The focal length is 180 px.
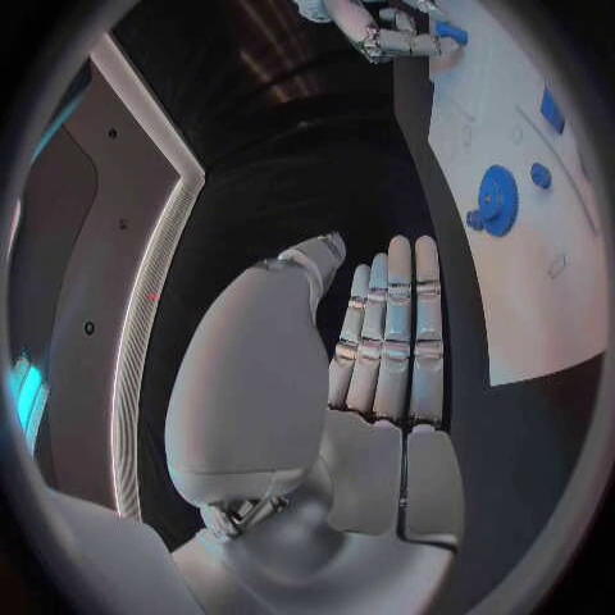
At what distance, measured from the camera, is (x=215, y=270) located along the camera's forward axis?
856 millimetres

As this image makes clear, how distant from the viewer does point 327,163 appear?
0.79 meters

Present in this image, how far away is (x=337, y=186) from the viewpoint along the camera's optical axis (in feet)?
2.42

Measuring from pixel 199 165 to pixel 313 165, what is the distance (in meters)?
1.06

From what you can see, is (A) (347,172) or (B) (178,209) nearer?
(A) (347,172)

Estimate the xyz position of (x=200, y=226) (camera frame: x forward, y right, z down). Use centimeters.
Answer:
(102.0, -75.8, -45.5)

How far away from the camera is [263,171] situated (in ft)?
3.10

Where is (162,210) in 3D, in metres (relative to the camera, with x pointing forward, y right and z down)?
(0.963, -1.127, -0.594)

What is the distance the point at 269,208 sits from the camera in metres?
0.84

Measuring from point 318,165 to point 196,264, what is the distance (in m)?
0.85

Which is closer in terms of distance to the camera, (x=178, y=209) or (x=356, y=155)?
(x=356, y=155)

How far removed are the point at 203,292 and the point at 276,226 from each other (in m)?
0.50

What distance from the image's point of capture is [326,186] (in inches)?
29.93

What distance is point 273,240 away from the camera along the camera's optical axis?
77.7 centimetres

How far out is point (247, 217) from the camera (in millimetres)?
874

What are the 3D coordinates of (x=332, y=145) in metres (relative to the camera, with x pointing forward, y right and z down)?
(0.811, 0.130, -0.731)

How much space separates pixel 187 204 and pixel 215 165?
353 mm

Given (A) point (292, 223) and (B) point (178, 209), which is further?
(B) point (178, 209)

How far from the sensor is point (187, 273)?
94.4 cm

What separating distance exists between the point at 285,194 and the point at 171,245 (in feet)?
3.16

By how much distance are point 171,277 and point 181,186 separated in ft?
2.02
